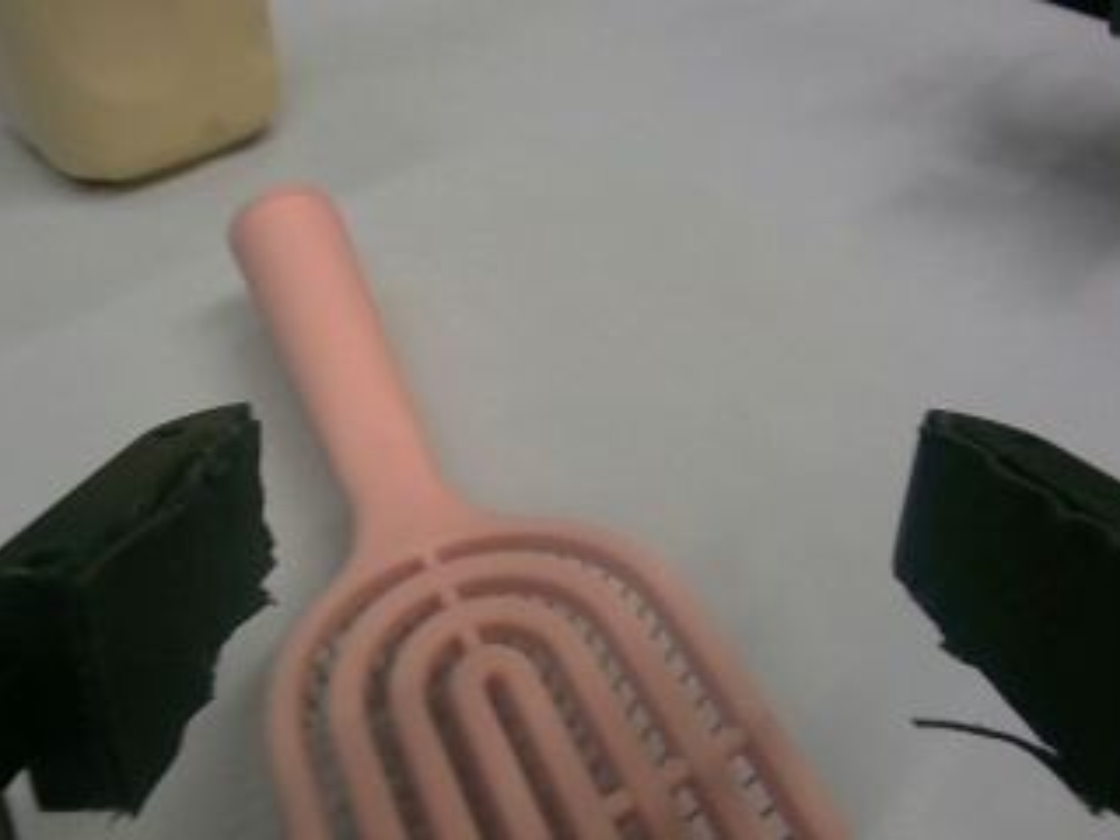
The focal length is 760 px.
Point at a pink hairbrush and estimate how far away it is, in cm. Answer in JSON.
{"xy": [512, 694], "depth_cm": 12.4}
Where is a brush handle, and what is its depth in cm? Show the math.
Location: (292, 246)
Edge pixels: (296, 380), (386, 341)
Size in the image = sqrt((386 - 296)**2 + (380 - 341)**2) = 98 px
True size ~ 2.3 cm
Distance = focal length * true size / size in the image = 760 * 2.3 / 98 = 17.8 cm
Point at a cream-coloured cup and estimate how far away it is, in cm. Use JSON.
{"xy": [131, 82], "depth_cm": 23.1}
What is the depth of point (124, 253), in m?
0.23
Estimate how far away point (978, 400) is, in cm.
21.9
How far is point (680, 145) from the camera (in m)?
0.30
